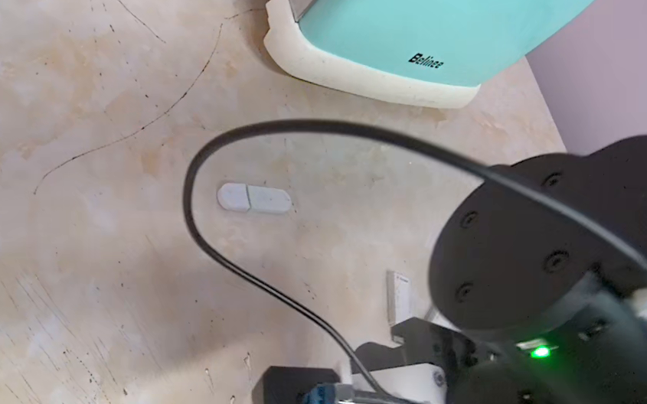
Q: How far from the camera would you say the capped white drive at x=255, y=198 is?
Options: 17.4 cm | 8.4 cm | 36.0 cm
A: 36.0 cm
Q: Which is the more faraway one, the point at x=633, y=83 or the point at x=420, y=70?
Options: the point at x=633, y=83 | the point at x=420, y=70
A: the point at x=633, y=83
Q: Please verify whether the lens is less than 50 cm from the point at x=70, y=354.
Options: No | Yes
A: Yes
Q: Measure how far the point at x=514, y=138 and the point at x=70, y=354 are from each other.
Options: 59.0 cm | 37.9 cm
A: 59.0 cm
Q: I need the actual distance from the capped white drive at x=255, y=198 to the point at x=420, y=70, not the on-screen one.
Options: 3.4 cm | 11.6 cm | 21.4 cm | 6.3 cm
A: 21.4 cm
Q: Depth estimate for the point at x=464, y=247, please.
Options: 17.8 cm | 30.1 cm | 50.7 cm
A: 17.8 cm
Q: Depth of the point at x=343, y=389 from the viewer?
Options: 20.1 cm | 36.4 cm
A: 20.1 cm
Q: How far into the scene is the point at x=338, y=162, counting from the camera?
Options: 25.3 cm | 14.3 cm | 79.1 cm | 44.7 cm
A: 44.7 cm
